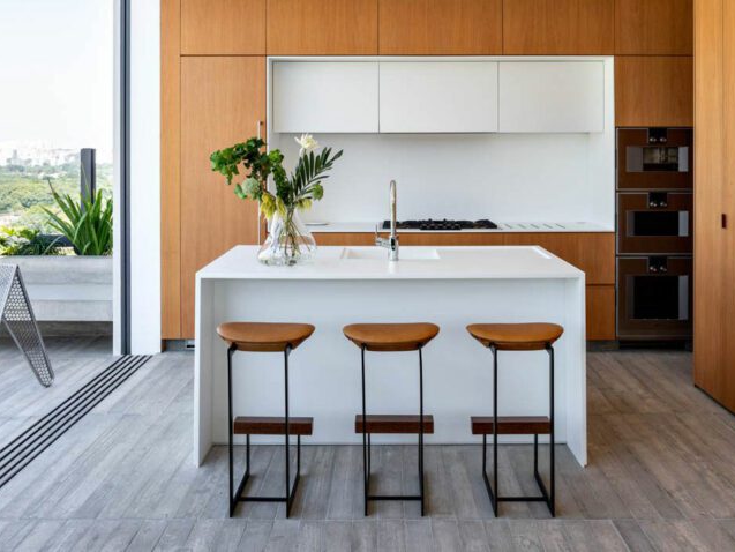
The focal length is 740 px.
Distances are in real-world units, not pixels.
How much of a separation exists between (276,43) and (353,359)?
114 inches

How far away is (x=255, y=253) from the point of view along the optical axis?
3.77m

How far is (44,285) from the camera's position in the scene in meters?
5.92

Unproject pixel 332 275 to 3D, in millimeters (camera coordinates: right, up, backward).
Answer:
(-141, 2, -3048)

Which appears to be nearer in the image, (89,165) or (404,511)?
(404,511)

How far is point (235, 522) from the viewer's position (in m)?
2.69

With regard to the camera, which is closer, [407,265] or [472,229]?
[407,265]

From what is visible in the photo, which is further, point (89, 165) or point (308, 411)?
point (89, 165)

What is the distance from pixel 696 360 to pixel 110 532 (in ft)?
11.0

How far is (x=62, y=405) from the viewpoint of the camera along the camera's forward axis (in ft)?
13.7

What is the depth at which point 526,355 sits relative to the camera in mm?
3408

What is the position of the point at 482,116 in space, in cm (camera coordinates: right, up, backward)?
(86, 119, -546)

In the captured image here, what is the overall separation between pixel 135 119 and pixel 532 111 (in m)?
2.91

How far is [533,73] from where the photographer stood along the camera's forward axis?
5.43m

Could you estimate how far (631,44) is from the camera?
5.27 metres

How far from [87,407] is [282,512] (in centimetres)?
187

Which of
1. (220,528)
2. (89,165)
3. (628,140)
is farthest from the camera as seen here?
(89,165)

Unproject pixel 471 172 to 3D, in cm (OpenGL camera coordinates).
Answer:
(84, 83, -592)

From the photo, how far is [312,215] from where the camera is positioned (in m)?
5.99

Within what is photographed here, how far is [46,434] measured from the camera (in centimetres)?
368

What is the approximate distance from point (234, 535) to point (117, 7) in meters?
4.15

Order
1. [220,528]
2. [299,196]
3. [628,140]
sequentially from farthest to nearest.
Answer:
1. [628,140]
2. [299,196]
3. [220,528]

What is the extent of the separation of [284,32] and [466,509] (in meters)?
3.83
